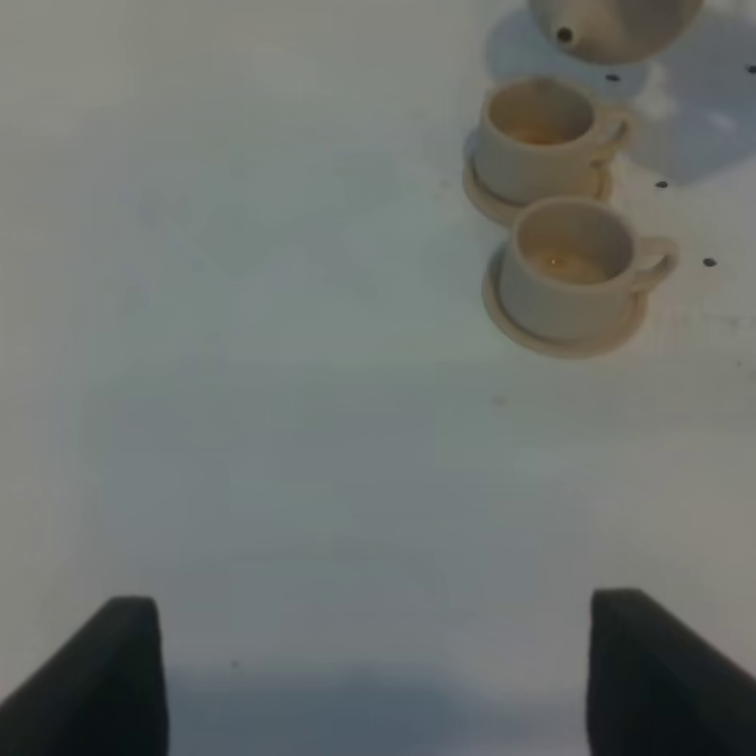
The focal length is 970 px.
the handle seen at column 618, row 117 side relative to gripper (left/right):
right
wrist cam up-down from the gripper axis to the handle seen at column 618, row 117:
up by 9 mm
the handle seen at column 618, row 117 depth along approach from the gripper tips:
354 mm
